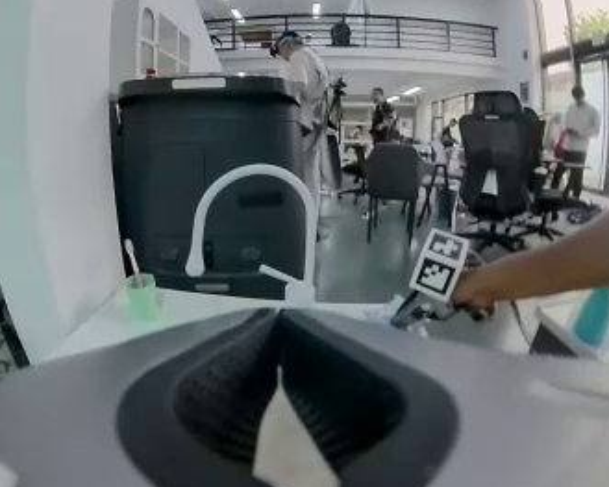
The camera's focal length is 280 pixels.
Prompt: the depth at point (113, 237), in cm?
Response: About 63.3 centimetres from the camera.

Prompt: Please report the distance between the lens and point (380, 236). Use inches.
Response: About 99.4 inches.

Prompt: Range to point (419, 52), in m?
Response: Roughly 4.979 metres.

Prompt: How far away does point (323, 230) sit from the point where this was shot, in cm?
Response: It's 261.6 centimetres away.

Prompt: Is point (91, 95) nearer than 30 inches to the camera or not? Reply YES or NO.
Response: YES

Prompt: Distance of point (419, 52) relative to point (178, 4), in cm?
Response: Just about 519.0 centimetres.

